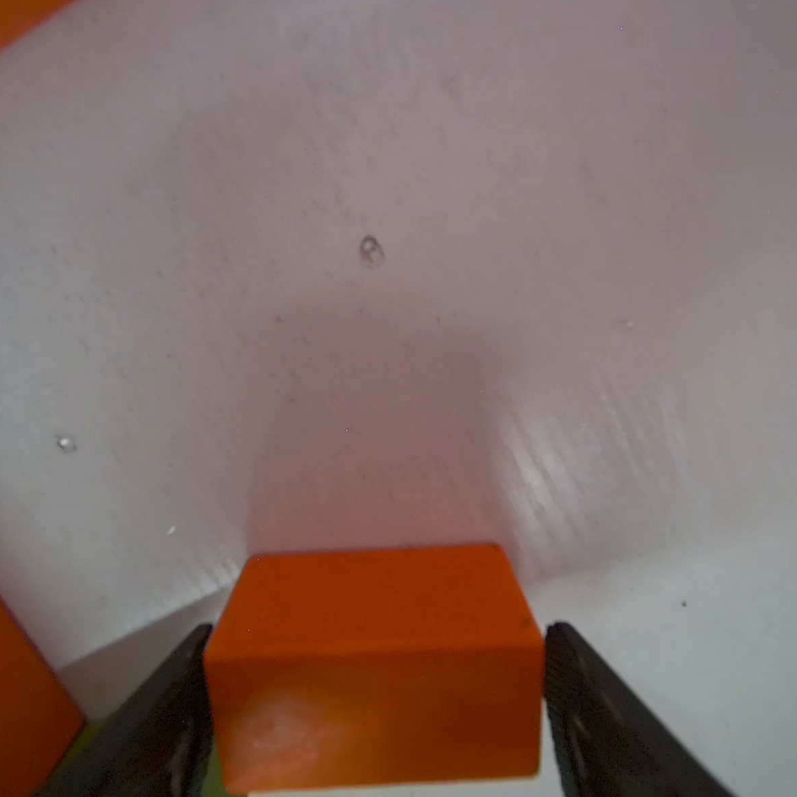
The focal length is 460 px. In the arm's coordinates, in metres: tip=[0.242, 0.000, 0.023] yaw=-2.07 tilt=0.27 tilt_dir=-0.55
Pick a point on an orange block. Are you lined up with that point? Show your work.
Orange block: at (371, 618)
Going straight down, the gripper lands at: (393, 649)
Offset right in the picture ≈ -0.004 m
Offset up in the picture ≈ 0.013 m
Picture right, in the arm's axes = (cos(yaw), sin(yaw)) = (cos(-2.07), sin(-2.07)) = (-0.479, -0.878)
Picture up, in the arm's axes = (-sin(yaw), cos(yaw)) = (0.878, -0.479)
Move = offset right × picture right + offset up × picture up = -0.004 × (-0.479, -0.878) + 0.013 × (0.878, -0.479) = (0.013, -0.003) m
New position = tip + move = (0.242, 0.000) + (0.013, -0.003) = (0.255, -0.003) m
Length of the move = √(0.013² + (-0.003)²) = 0.013 m
Lined up (within 0.02 m)? 0.013 < 0.02, so yes
